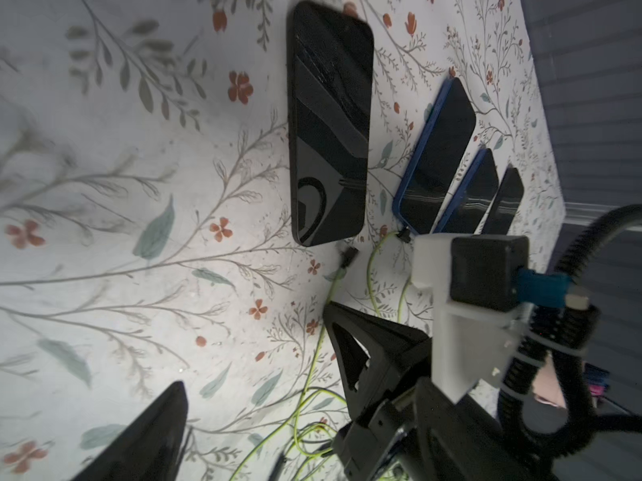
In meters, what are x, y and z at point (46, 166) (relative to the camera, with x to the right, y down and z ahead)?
(-0.119, -0.030, 0.106)

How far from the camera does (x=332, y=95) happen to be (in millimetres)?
191

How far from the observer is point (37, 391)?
0.117 m

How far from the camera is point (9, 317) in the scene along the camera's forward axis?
0.349ft

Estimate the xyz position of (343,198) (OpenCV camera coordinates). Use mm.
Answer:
(17, -31, 216)

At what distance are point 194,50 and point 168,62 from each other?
1.5 centimetres

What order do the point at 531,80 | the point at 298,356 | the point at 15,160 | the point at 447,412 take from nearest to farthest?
the point at 447,412
the point at 15,160
the point at 298,356
the point at 531,80

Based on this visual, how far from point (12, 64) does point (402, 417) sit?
0.727ft

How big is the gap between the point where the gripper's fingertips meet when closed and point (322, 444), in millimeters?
220

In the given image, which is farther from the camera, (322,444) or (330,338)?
(322,444)

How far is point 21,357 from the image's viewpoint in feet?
0.364

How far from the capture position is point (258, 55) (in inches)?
6.24

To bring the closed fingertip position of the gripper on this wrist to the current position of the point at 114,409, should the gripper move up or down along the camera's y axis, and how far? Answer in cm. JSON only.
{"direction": "down", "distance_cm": 3.7}

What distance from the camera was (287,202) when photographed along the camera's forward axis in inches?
7.50

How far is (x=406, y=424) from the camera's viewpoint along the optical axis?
0.449 ft

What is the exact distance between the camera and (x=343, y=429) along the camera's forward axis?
0.170m

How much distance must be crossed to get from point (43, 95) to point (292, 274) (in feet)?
0.526

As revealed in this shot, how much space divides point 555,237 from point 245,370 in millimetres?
825

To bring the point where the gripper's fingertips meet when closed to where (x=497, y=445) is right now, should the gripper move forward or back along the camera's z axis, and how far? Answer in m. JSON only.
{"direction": "back", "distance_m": 0.025}

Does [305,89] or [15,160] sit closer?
[15,160]

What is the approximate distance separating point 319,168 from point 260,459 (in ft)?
0.732

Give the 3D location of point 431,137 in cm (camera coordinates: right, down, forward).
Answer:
(10.6, -9.5, 27.5)

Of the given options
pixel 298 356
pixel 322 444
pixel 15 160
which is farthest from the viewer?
pixel 322 444

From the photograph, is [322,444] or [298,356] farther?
[322,444]

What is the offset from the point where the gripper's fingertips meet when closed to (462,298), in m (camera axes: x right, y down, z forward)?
(0.075, -0.025, 0.041)

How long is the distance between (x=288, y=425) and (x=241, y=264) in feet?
0.484

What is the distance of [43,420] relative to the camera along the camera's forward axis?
4.73 inches
